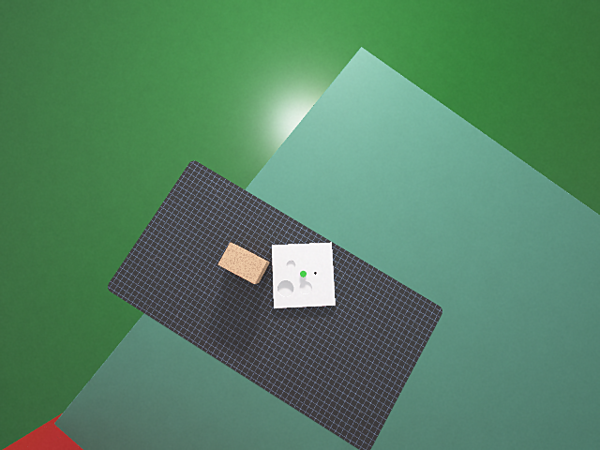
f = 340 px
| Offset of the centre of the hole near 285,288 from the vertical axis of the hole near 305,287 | 0.043 m |
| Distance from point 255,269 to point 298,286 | 0.113 m |
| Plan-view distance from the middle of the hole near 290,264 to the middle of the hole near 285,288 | 0.052 m |
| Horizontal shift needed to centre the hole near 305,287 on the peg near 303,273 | 0.030 m |
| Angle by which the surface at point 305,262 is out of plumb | 90 deg |
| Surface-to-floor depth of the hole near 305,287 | 0.004 m |
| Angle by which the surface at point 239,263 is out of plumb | 90 deg |
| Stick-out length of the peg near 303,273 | 0.009 m |
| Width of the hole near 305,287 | 0.028 m |
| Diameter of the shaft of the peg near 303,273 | 0.014 m |
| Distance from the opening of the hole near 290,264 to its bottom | 0.005 m |
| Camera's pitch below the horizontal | 82 deg |
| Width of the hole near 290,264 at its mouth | 0.020 m |
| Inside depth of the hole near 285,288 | 0.009 m |
